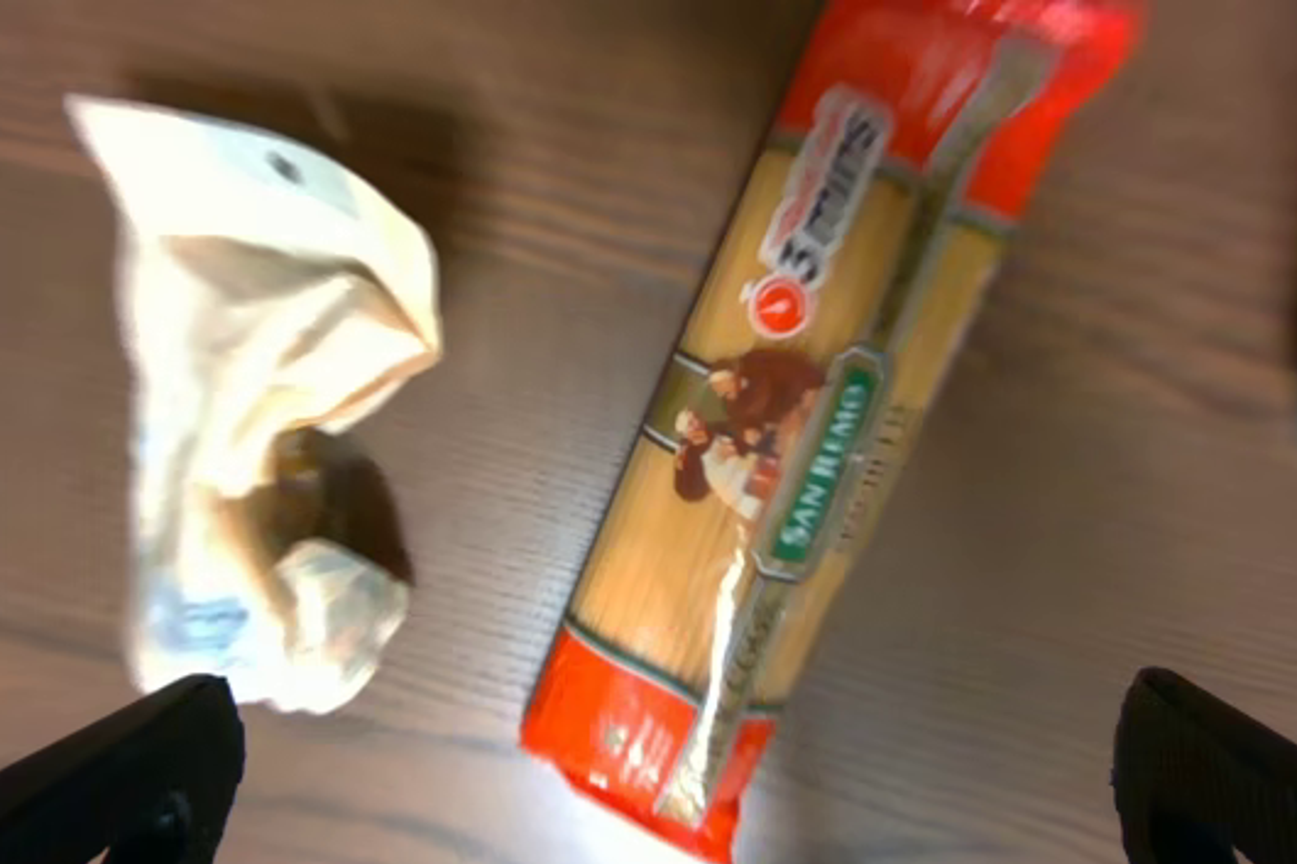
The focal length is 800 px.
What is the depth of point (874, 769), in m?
0.313
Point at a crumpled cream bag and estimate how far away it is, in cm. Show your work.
Position in the image: (258, 402)
Endpoints: (244, 126), (311, 712)
Span in pixels = √((311 - 244)² + (712 - 126)²) = 590 px
Actual span ≈ 20.3 cm
Distance = focal length · actual span / span in pixels = 800 · 20.3 / 590 = 27.5 cm
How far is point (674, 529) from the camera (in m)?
0.273
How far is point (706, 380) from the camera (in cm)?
26.4
